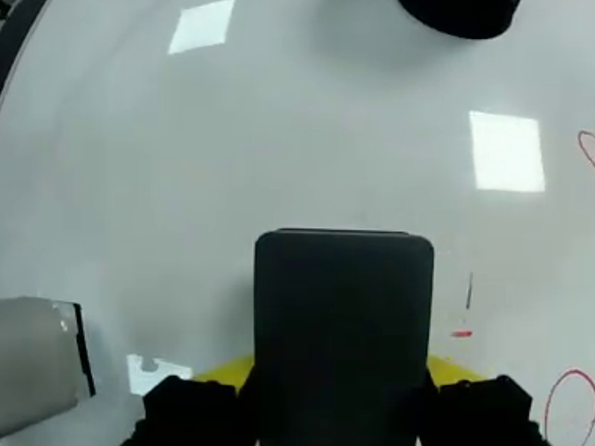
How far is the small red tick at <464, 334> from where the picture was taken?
13.5 cm.

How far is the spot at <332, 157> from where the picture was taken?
15.8 cm.

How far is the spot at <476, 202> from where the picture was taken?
14.3 cm.

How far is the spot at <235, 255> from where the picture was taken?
15.8 cm.

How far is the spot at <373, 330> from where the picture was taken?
8.3 cm.

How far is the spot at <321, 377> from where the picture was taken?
8.3 cm.

